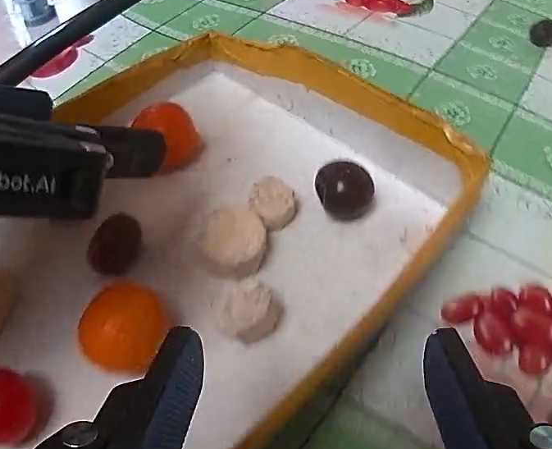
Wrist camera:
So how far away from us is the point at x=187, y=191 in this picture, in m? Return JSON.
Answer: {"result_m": 0.246}
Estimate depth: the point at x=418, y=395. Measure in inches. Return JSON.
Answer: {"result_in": 7.0}
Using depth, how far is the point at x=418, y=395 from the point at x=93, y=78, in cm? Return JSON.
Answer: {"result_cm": 27.9}
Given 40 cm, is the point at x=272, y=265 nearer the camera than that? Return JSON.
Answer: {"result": true}
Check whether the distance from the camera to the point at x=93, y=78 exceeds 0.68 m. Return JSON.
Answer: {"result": false}
